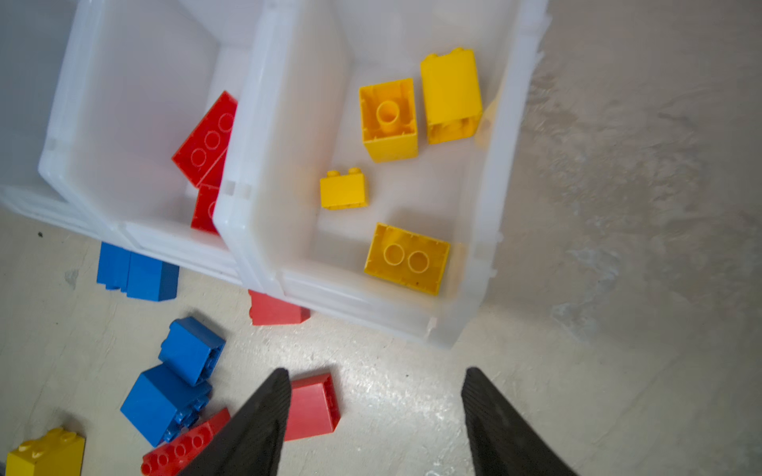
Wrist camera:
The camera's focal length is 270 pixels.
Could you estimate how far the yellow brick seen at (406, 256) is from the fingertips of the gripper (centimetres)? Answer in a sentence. The yellow brick seen at (406, 256) is 8.7cm away.
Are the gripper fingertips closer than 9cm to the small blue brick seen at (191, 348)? no
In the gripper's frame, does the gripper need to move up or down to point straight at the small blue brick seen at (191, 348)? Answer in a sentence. Go down.
